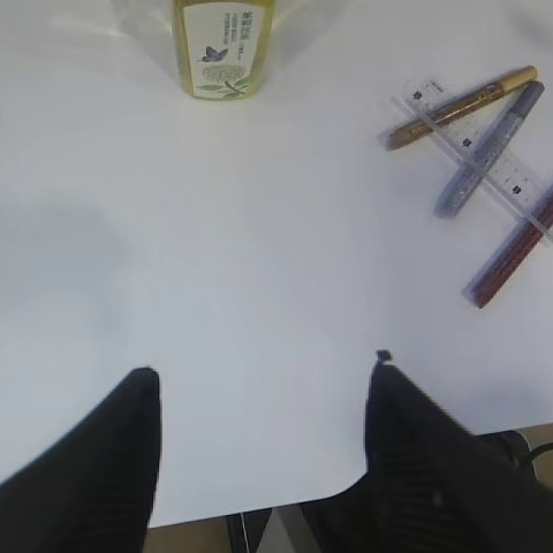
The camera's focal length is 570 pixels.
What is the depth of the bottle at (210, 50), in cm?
35.2
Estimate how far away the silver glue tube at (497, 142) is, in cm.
44.0
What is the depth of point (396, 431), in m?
0.10
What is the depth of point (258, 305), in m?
0.40
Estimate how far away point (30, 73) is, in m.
0.41
